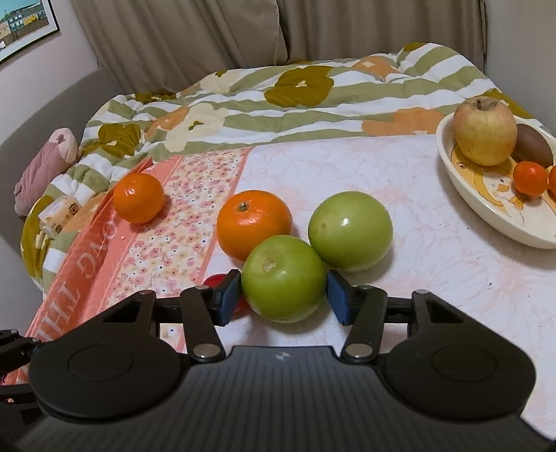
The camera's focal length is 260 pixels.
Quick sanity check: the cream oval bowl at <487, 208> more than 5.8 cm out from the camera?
Yep
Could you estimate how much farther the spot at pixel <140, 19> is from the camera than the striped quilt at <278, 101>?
14.2 cm
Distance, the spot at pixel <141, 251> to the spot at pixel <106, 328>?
20.9 cm
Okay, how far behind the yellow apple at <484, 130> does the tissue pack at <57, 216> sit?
42.2 cm
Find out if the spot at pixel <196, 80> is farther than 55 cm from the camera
Yep
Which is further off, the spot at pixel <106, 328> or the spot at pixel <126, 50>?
The spot at pixel <126, 50>
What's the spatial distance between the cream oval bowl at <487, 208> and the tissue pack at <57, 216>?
96.3 cm
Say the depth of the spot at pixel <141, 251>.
24.3 cm
